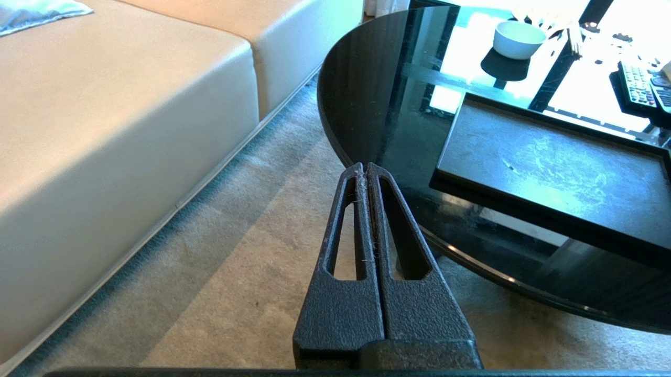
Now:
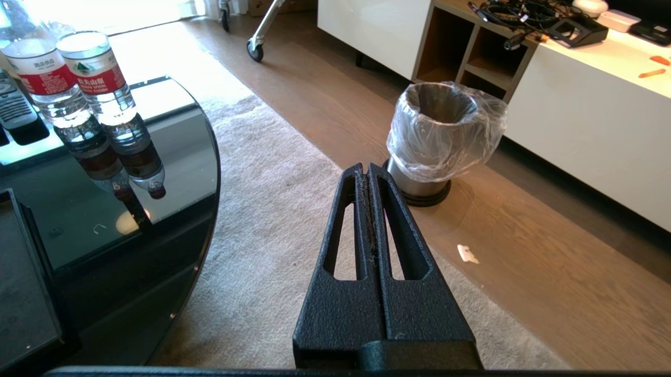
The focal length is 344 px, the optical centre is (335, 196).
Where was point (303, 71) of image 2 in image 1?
hidden
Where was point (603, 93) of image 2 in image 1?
out of view
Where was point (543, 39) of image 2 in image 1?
out of view
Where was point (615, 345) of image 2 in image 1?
out of view
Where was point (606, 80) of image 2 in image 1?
out of view
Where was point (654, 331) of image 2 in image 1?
out of view
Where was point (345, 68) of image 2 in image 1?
hidden
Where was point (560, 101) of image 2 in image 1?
out of view
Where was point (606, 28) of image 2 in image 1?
out of view
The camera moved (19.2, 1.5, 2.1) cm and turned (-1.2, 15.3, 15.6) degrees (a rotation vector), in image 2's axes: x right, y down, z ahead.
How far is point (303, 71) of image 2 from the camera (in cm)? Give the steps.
Match in image 1: hidden, so can't triangulate
Depth ≈ 157.4 cm
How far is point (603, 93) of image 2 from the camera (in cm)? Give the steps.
Match in image 1: out of view, so can't triangulate
Depth ≈ 86.2 cm
